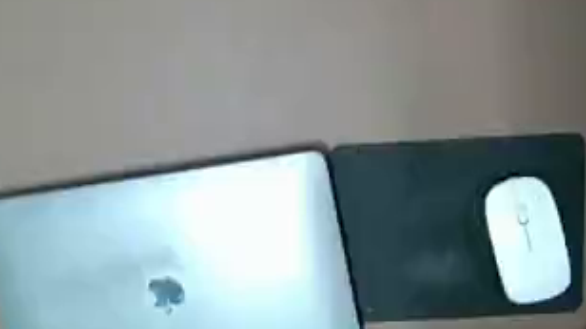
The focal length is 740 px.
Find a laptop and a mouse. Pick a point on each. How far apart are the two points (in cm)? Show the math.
Laptop: pixel (200, 274), depth ≈ 62.0 cm
Mouse: pixel (526, 232), depth ≈ 59.7 cm
Gap in the image plane ≈ 27.2 cm
Depth gap = 62.0 - 59.7 = 2.3 cm
Straight-line distance = √(gap in the image plane² + depth gap²) = √(27.2² + 2.3²) = 27.3 cm
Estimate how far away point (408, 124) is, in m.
0.60
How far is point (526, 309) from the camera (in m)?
0.65
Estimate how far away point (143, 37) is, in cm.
57.5
